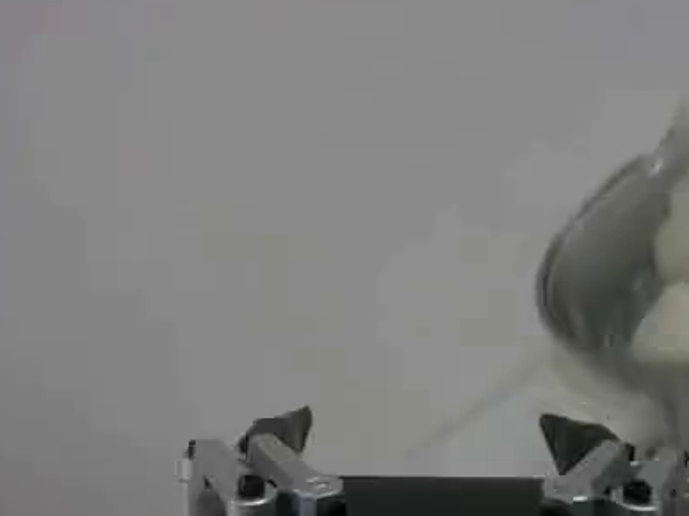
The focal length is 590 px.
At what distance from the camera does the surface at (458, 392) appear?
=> 57.1 cm
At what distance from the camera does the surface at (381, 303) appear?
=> 55.4 cm
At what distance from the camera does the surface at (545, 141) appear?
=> 55.1 cm
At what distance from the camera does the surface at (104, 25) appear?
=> 46.6 cm
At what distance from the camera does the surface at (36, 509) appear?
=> 55.3 cm
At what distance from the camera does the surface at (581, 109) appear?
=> 55.2 cm
